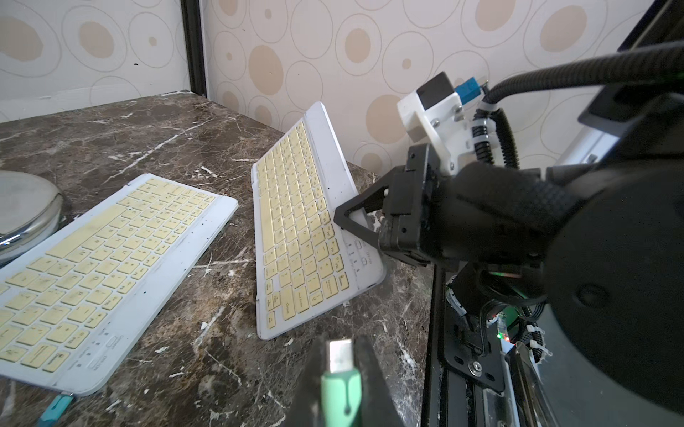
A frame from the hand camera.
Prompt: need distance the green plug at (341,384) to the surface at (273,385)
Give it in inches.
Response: Around 7.5 in.

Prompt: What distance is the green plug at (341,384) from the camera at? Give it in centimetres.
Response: Around 6.7 cm.

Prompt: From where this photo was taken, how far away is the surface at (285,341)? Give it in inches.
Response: Around 9.7 in.

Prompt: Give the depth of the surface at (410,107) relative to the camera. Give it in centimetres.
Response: Around 20.5 cm.

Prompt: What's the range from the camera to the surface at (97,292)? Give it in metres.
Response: Around 0.231 m.

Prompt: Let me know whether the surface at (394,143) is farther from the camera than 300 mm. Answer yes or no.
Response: Yes.

